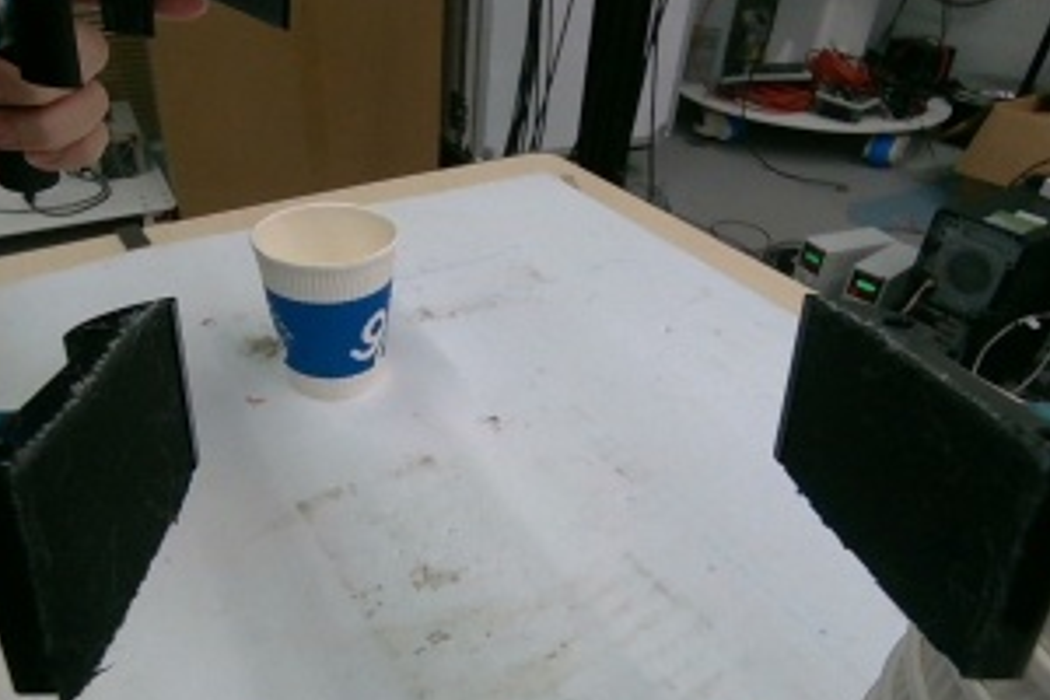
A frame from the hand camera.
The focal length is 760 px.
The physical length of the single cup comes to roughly 0.106 meters.
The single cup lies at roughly 0.395 meters from the camera.
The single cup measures 0.068 meters across.
